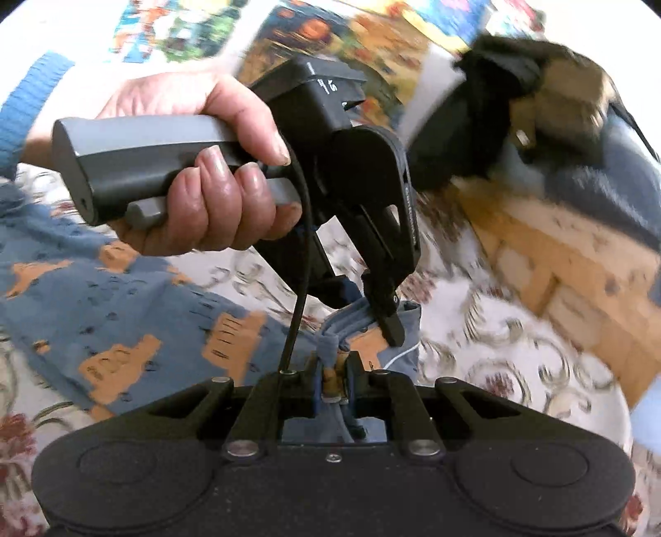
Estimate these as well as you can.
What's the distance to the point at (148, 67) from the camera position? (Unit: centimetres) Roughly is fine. 67 cm
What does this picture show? A bare hand holds a black and grey handheld device above blue fabric with orange animal shapes, which is gripped by black jaws over a floral-patterned surface.
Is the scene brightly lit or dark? Brightly lit
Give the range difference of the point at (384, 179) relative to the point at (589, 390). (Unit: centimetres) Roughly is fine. -6 cm
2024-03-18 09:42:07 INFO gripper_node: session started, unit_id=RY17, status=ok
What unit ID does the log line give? RY17
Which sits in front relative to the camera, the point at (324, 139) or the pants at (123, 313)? the point at (324, 139)
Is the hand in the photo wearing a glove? No, it is bare.
